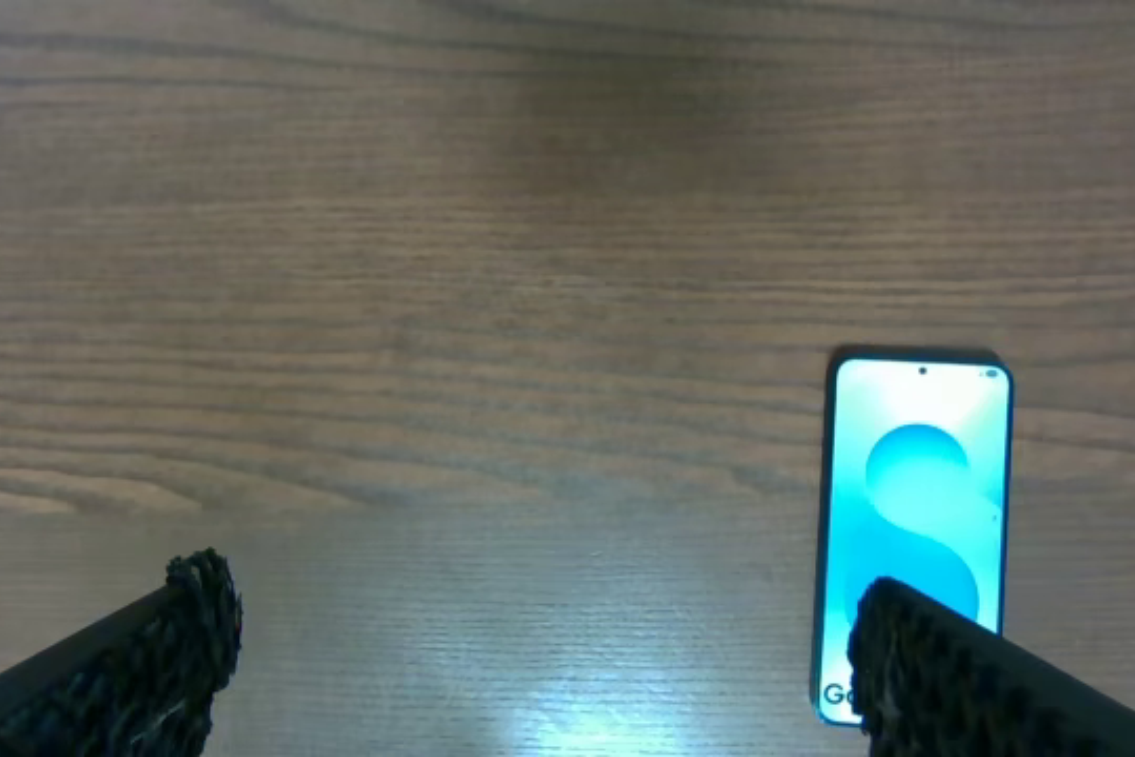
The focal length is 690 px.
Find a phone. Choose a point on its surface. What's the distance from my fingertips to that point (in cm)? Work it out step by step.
Where the fingertips would meet: pixel (535, 621), depth ≈ 9.5 cm
Phone: pixel (913, 516), depth ≈ 28.9 cm
Forward = object depth − fingertip depth = 28.9 − 9.5 = 19.4 cm
Right of the fingertips ≈ 15.9 cm
Down from the fingertips ≈ 2.4 cm
Distance = √(forward² + right² + down²) = √(19.4² + 15.9² + 2.4²) = 25.2 cm
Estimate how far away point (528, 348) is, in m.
0.309
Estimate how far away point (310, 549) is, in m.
0.312
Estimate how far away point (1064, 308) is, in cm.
29.6
